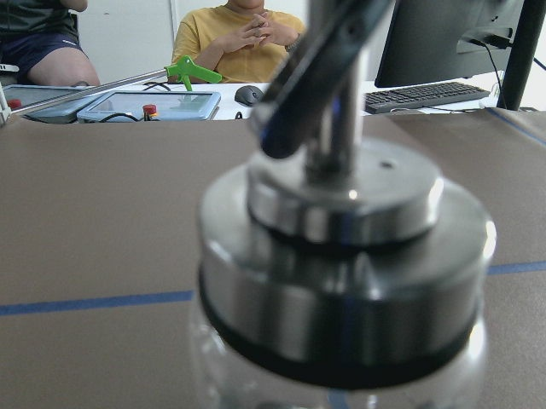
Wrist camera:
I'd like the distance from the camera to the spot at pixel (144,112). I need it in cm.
~85.9 cm

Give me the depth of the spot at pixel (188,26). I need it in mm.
~1433 mm

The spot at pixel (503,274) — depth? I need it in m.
~0.313 m

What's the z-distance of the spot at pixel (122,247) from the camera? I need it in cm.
~33.6 cm

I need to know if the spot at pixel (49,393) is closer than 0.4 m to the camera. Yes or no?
Yes

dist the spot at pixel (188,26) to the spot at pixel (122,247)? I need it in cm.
~130.3 cm

